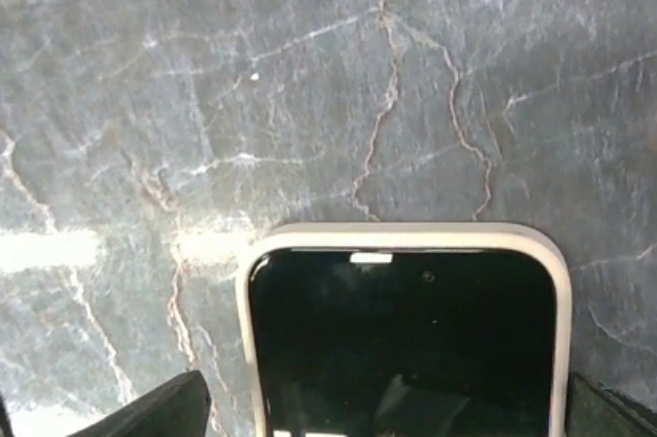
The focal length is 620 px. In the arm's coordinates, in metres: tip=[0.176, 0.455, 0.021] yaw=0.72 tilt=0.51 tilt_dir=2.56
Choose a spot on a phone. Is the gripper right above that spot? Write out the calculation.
Phone: pixel (406, 344)
Going straight down, the gripper lands at: (384, 386)
Offset right in the image ≈ 0.006 m
Offset up in the image ≈ 0.012 m
Image right, in the arm's axes = (cos(yaw), sin(yaw)) = (cos(0.72), sin(0.72)) = (0.752, 0.659)
Image up, in the arm's axes = (-sin(yaw), cos(yaw)) = (-0.659, 0.752)
Move = offset right × image right + offset up × image up = 0.006 × (0.752, 0.659) + 0.012 × (-0.659, 0.752) = (-0.003, 0.013) m
New position = tip + move = (0.176, 0.455) + (-0.003, 0.013) = (0.173, 0.468) m
Distance to move = √((-0.003)² + 0.013²) = 0.013 m
Lined up (within 0.02 m)? 0.013 < 0.02, so yes
